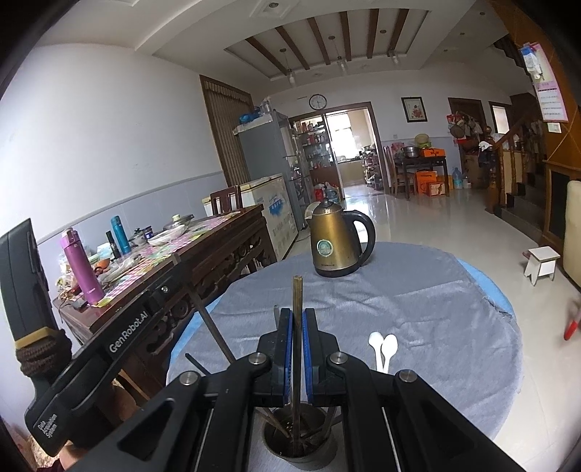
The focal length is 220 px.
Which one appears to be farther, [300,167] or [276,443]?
[300,167]

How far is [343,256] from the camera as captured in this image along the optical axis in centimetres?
65.6

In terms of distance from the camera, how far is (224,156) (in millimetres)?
2596

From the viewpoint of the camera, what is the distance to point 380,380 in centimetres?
7.1

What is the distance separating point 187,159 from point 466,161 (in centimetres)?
506.1

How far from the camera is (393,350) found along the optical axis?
1.197ft

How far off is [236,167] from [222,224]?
7.612 feet

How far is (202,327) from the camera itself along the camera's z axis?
0.582 metres

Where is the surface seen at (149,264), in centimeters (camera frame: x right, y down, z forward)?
(-45.9, 2.8, 60.1)

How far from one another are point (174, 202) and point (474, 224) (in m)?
3.292

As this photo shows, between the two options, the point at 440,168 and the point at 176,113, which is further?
the point at 440,168

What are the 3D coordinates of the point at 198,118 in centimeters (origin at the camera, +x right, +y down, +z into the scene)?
(-113.2, -163.2, 209.4)

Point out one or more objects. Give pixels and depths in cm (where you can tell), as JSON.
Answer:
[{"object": "metal utensil holder", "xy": [298, 441]}, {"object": "brown chopstick", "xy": [297, 291], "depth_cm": 12.9}, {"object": "bronze kettle", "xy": [336, 241], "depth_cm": 64.5}, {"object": "round grey-clothed table", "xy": [436, 320], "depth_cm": 39.8}]

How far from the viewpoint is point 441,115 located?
3228 millimetres

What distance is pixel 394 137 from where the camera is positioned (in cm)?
379.7

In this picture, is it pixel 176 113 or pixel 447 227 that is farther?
pixel 447 227

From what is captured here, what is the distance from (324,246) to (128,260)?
2.252 ft

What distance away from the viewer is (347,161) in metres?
4.472
